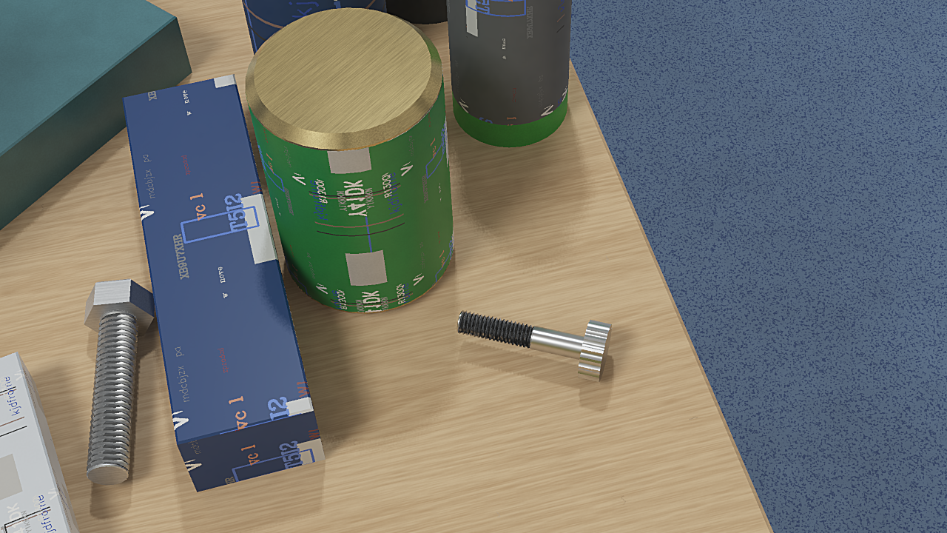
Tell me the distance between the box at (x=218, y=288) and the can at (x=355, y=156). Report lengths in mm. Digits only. 88
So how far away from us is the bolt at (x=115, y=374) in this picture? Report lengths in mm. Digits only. 513
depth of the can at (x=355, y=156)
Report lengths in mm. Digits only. 468
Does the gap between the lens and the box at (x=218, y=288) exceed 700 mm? No.
